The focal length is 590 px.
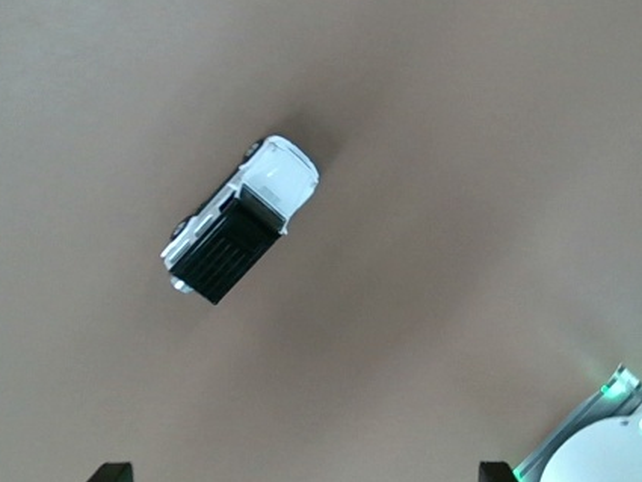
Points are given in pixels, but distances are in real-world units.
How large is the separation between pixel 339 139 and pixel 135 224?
16.3cm

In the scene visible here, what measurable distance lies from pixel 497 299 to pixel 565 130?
0.16 meters

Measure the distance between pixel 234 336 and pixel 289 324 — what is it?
46 mm

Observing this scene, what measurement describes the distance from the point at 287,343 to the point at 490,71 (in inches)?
10.76

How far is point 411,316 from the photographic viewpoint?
0.51 meters

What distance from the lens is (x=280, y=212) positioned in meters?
0.42

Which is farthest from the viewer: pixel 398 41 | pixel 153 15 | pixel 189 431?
pixel 189 431

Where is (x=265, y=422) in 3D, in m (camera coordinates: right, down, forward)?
(-0.049, 0.161, 0.518)

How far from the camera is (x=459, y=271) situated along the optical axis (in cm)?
50.7

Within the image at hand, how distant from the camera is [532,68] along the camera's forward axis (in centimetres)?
45.6

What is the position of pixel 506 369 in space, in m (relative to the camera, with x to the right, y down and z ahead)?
(0.180, 0.124, 0.556)

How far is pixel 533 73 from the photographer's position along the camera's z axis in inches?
18.01

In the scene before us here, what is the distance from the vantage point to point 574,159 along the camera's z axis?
1.614 feet

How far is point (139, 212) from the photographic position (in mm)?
432

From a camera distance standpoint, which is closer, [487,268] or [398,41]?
[398,41]

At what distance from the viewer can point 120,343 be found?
1.520 feet

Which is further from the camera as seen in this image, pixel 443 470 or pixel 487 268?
pixel 443 470

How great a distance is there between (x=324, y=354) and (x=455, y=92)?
0.794ft

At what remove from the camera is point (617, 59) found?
0.47 m

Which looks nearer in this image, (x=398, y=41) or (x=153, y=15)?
(x=153, y=15)

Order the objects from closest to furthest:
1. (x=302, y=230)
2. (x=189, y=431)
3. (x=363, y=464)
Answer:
(x=302, y=230)
(x=189, y=431)
(x=363, y=464)

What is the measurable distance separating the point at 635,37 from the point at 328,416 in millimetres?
414

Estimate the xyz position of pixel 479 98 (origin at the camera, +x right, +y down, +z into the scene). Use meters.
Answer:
(0.124, -0.111, 0.456)
